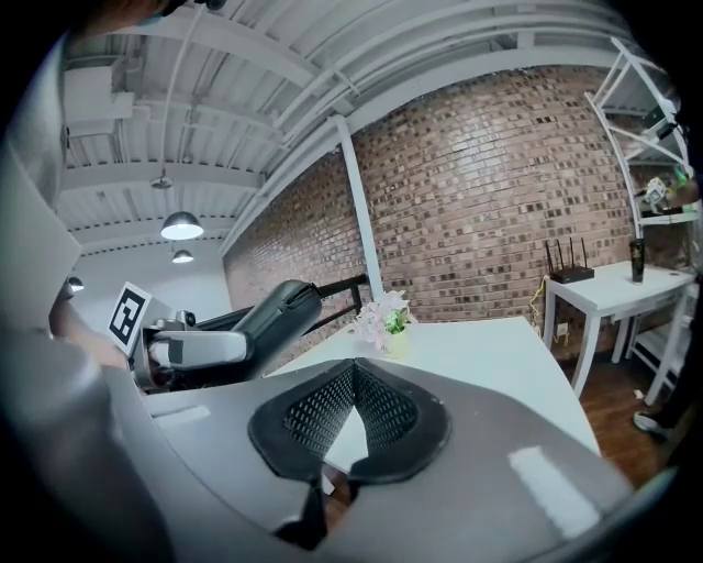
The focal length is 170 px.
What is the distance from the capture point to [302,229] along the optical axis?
1.960m

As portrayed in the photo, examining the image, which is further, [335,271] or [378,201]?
[335,271]

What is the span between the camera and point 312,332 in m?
2.161

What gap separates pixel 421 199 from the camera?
3.685 feet

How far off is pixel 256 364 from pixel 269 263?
281.2 centimetres

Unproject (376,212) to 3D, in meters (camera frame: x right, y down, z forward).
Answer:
(0.203, -0.558, 1.362)

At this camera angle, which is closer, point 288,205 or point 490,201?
point 490,201

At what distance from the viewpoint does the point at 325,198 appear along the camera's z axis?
5.456ft

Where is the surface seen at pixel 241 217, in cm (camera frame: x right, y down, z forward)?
(-221.5, -120.4, 282.7)

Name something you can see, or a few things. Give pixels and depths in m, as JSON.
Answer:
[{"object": "case", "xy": [275, 310], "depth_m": 0.142}]

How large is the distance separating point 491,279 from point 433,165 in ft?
2.995

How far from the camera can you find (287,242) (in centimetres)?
219.7

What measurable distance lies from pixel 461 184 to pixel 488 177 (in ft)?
0.618

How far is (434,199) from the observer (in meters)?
1.068

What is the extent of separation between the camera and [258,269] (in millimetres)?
2919

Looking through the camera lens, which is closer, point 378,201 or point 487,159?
point 487,159

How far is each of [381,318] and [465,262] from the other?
0.947 m

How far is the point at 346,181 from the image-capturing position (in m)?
1.480
